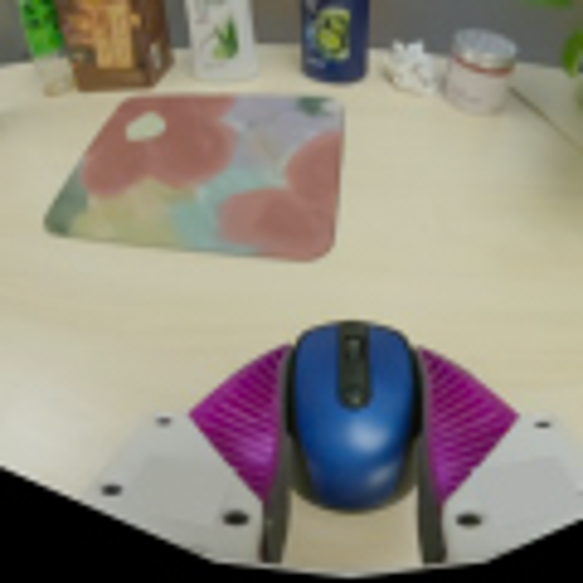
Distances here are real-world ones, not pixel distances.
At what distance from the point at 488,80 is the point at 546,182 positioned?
4.63 inches

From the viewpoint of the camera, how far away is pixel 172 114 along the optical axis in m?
0.401

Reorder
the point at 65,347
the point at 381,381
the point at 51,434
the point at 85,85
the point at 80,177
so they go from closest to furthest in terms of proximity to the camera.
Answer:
the point at 381,381, the point at 51,434, the point at 65,347, the point at 80,177, the point at 85,85

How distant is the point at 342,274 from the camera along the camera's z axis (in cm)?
28.7

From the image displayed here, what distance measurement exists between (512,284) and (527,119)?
8.74 inches

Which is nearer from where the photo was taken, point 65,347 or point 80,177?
point 65,347

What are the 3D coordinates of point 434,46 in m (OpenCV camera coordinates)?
(0.208, -0.357, 0.525)

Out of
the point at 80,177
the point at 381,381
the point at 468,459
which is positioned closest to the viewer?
the point at 468,459

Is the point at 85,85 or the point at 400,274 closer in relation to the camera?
the point at 400,274

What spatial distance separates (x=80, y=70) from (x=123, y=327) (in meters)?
0.357

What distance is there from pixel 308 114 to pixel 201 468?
1.198 ft

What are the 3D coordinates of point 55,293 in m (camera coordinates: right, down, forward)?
(-0.182, 0.012, 0.292)

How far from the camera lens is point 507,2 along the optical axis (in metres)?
0.437

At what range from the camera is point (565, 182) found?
31.7 centimetres

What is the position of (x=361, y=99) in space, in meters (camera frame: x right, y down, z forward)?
(0.070, -0.196, 0.401)

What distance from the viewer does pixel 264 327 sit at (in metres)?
0.269

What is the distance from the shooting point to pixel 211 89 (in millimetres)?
430

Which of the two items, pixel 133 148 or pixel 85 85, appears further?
pixel 85 85

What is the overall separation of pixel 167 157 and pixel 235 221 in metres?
0.107

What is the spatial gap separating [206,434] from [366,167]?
29.0 centimetres

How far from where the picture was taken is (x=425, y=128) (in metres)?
0.369

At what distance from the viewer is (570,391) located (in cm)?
22.1

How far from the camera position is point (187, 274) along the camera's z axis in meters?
0.295
